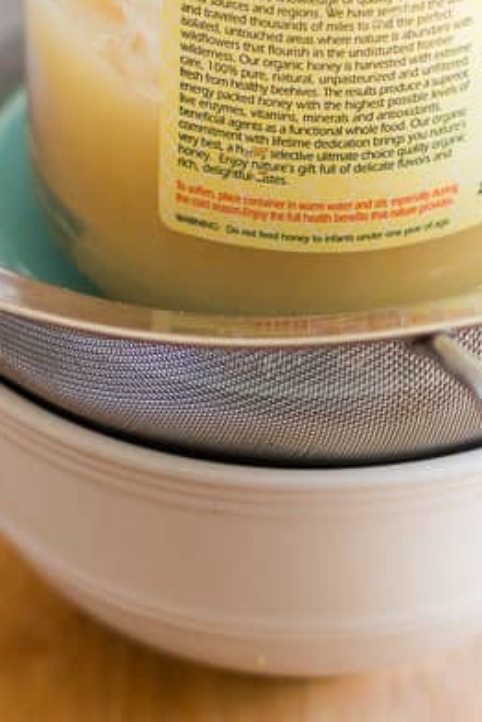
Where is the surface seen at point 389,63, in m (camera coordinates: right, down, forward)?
(0.04, -0.07, 0.47)

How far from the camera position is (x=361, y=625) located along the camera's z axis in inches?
21.8

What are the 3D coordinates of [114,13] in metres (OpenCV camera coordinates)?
(-0.03, -0.09, 0.50)

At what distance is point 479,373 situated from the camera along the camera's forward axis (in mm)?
445

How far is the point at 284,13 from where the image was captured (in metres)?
0.46

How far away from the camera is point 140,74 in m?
0.50

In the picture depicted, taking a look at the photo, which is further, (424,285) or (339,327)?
(424,285)

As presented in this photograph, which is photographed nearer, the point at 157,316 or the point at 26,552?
the point at 157,316

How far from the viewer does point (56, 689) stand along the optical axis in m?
0.63

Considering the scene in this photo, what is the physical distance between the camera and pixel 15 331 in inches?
19.4

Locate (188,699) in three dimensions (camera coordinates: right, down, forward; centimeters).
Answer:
(-2, 11, 62)

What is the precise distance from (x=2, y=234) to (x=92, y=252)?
0.19 feet

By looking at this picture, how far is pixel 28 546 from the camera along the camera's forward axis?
58 centimetres

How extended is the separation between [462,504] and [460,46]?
0.12 m

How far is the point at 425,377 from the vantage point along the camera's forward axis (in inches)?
18.7

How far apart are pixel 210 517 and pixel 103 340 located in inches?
2.8

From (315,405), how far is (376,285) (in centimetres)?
5

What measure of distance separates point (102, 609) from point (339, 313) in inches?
5.1

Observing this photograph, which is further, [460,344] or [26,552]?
[26,552]

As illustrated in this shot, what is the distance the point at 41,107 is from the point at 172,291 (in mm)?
69

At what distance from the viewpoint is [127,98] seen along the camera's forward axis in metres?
0.51
